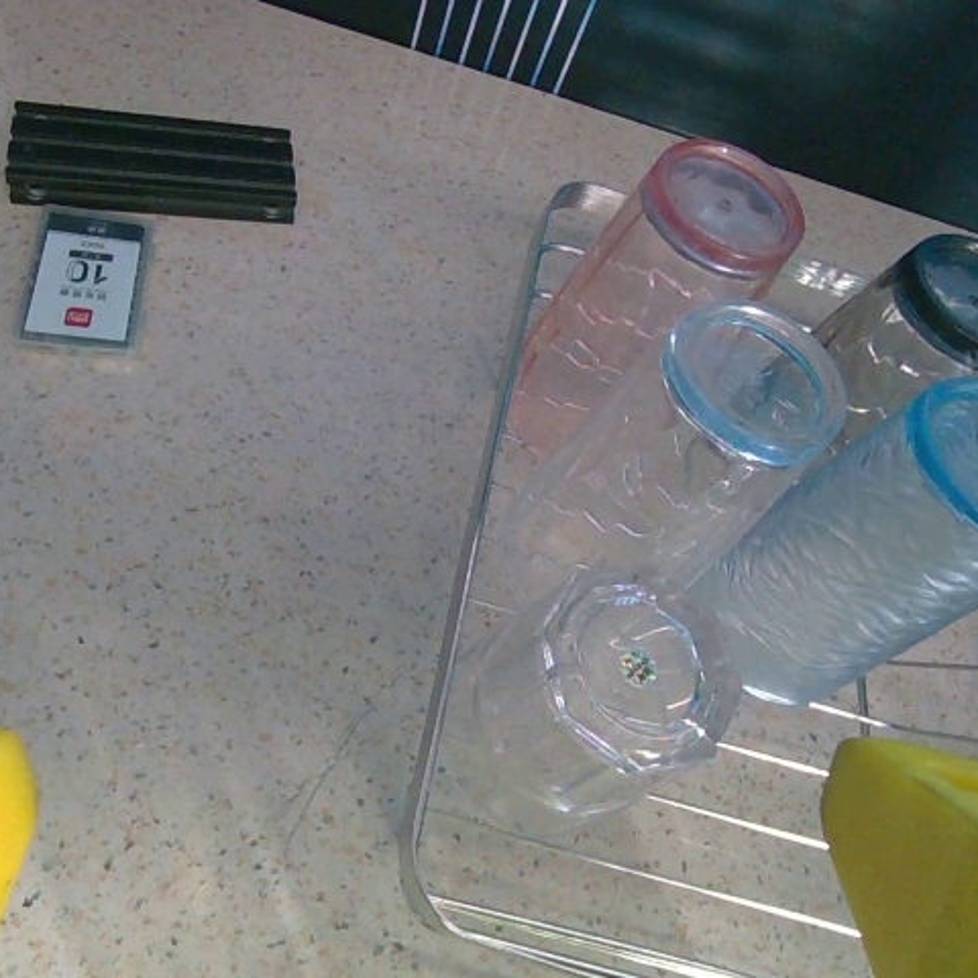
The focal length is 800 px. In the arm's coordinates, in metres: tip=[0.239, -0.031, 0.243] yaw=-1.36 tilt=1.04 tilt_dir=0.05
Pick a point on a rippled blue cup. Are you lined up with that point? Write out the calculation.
Rippled blue cup: pixel (883, 571)
Spot straight below the gripper: (256, 903)
Error right in the image ≈ 0.188 m
Error up in the image ≈ 0.097 m
Image right, in the arm's axes = (cos(yaw), sin(yaw)) = (cos(-1.36), sin(-1.36)) = (0.209, -0.978)
Image up, in the arm's axes = (-sin(yaw), cos(yaw)) = (0.978, 0.209)
Move = error right * image right + error up * image up = 0.188 * (0.209, -0.978) + 0.097 * (0.978, 0.209) = (0.134, -0.164) m
Goal = tip + move = (0.239, -0.031) + (0.134, -0.164) = (0.373, -0.195) m
Length of the move = sqrt(0.134^2 + (-0.164)^2) = 0.212 m
Lined up (within 0.02 m)? 0.212 >= 0.02, so no
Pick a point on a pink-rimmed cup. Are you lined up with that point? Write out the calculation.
Pink-rimmed cup: pixel (720, 204)
Spot straight below the gripper: (256, 903)
Error right in the image ≈ 0.125 m
Error up in the image ≈ 0.215 m
Image right, in the arm's axes = (cos(yaw), sin(yaw)) = (cos(-1.36), sin(-1.36)) = (0.209, -0.978)
Image up, in the arm's axes = (-sin(yaw), cos(yaw)) = (0.978, 0.209)
Move = error right * image right + error up * image up = 0.125 * (0.209, -0.978) + 0.215 * (0.978, 0.209) = (0.236, -0.077) m
Goal = tip + move = (0.239, -0.031) + (0.236, -0.077) = (0.475, -0.108) m
Length of the move = sqrt(0.236^2 + (-0.077)^2) = 0.248 m
Lined up (within 0.02 m)? 0.248 >= 0.02, so no
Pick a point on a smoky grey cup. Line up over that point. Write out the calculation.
Smoky grey cup: pixel (974, 302)
Spot straight below the gripper: (256, 903)
Error right in the image ≈ 0.224 m
Error up in the image ≈ 0.190 m
Image right, in the arm's axes = (cos(yaw), sin(yaw)) = (cos(-1.36), sin(-1.36)) = (0.209, -0.978)
Image up, in the arm's axes = (-sin(yaw), cos(yaw)) = (0.978, 0.209)
Move = error right * image right + error up * image up = 0.224 * (0.209, -0.978) + 0.190 * (0.978, 0.209) = (0.233, -0.179) m
Goal = tip + move = (0.239, -0.031) + (0.233, -0.179) = (0.472, -0.210) m
Length of the move = sqrt(0.233^2 + (-0.179)^2) = 0.294 m
Lined up to begin with (within 0.02 m)? 0.294 >= 0.02, so no
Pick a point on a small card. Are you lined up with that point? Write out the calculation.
Small card: pixel (84, 280)
Spot straight below the gripper: (256, 903)
Error right in the image ≈ -0.117 m
Error up in the image ≈ 0.269 m
Image right, in the arm's axes = (cos(yaw), sin(yaw)) = (cos(-1.36), sin(-1.36)) = (0.209, -0.978)
Image up, in the arm's axes = (-sin(yaw), cos(yaw)) = (0.978, 0.209)
Move = error right * image right + error up * image up = -0.117 * (0.209, -0.978) + 0.269 * (0.978, 0.209) = (0.239, 0.171) m
Goal = tip + move = (0.239, -0.031) + (0.239, 0.171) = (0.478, 0.140) m
Length of the move = sqrt(0.239^2 + 0.171^2) = 0.294 m
Lined up (within 0.02 m)? 0.294 >= 0.02, so no
